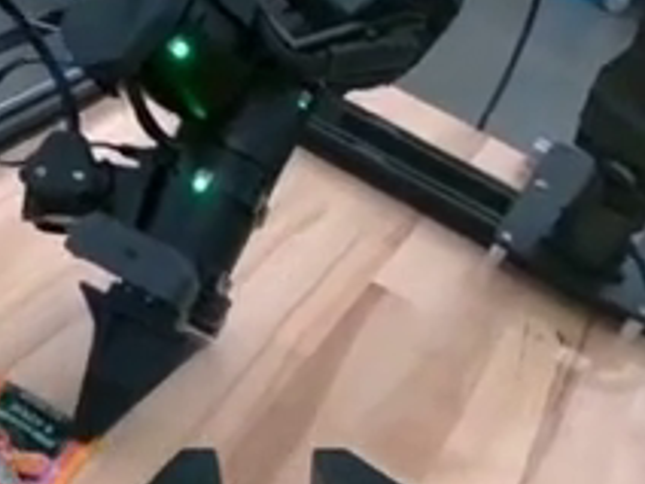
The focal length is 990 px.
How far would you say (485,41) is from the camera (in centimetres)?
372.8

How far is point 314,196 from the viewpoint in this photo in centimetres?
74.2

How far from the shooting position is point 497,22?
3.940 metres

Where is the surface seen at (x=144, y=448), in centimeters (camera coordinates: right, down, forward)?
(-9.1, 10.5, 48.6)

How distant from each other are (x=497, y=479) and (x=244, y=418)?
5.90 inches

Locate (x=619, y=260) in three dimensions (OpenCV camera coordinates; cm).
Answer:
(20.9, 1.5, 74.6)

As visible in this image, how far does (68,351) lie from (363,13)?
0.757ft

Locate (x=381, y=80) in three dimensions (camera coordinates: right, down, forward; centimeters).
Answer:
(2.6, -7.6, 48.8)

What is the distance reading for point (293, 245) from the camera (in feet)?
2.233

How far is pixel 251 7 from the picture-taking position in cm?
45.1

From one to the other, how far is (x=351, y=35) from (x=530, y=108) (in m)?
2.997

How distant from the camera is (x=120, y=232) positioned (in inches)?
16.07

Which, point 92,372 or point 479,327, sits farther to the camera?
point 479,327

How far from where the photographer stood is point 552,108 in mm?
3434

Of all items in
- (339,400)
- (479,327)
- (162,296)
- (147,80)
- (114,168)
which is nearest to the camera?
(162,296)

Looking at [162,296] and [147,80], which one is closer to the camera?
[162,296]

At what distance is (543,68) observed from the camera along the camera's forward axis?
146.38 inches

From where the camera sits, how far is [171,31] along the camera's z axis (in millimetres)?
426

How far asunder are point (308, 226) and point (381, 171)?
0.351 ft

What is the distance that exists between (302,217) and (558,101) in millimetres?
2922

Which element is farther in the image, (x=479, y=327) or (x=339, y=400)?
(x=479, y=327)

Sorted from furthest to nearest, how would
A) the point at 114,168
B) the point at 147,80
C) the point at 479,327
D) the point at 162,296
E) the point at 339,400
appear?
1. the point at 479,327
2. the point at 339,400
3. the point at 114,168
4. the point at 147,80
5. the point at 162,296

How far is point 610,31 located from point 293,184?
382.8 centimetres
